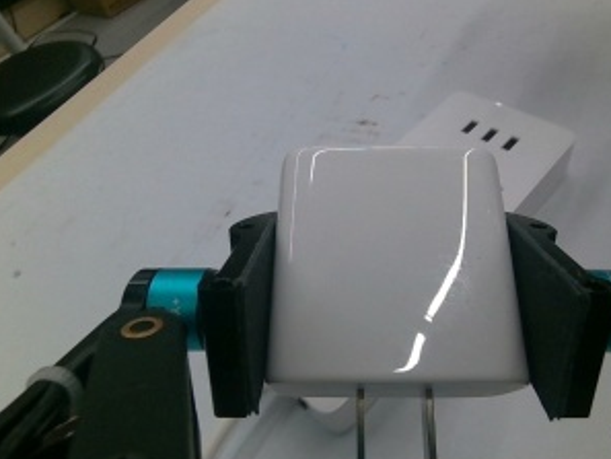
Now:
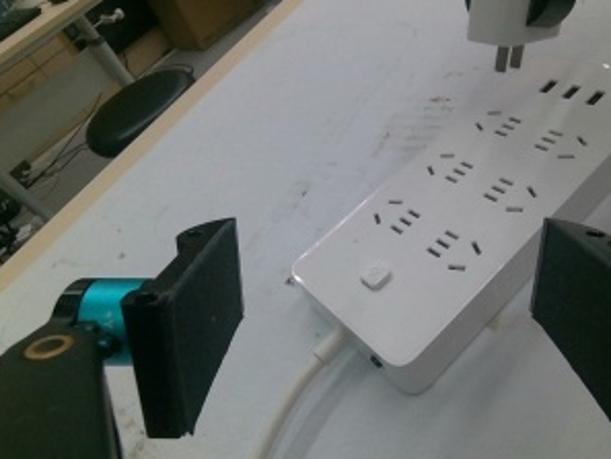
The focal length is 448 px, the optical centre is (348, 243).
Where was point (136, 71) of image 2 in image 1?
[26, 33]
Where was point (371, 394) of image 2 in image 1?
[297, 433]
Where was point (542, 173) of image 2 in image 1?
hidden
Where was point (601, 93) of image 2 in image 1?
[515, 140]
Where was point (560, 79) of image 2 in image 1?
[480, 120]
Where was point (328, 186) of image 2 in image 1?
[253, 207]
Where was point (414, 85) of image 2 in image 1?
[342, 104]
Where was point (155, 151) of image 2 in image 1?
[57, 150]
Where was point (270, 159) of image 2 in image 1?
[191, 172]
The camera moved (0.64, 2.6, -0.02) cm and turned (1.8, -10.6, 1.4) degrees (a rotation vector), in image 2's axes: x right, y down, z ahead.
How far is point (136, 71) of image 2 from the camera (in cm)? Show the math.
Same point in image 1: (26, 33)
Lens distortion: small
With the camera's turn undone = (26, 33) rotated by (-1.8, 10.6, -1.4) degrees = (137, 77)
Disparity in y = 77 - 71 = 6 px, too small to triangulate
Depth by eye: about 255.9 cm
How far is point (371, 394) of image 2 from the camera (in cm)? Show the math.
Same point in image 1: (297, 433)
Lens distortion: small
With the camera's turn undone = (297, 433) rotated by (-1.8, 10.6, -1.4) degrees = (385, 449)
Disparity in y = 449 - 394 = 55 px
Pixels from centre = 449 - 243 = 206 px
Depth = (focal length * move down - pixels from centre * move ahead) / disparity = (448 * 2.6 - 206 * (-0.02)) / 55 = (1164.8 - (-4.12)) / 55 = 1168.92 / 55 = 21.3 cm
